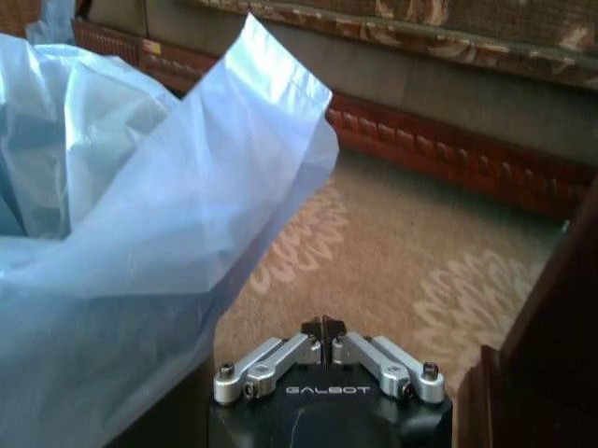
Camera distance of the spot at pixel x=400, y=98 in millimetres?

It's 616 millimeters away.

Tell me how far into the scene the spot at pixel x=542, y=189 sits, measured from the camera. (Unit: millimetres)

571 millimeters.

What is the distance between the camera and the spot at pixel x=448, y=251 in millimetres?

It's 613 millimeters away.

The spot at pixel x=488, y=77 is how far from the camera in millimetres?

I'd say 546 millimeters.

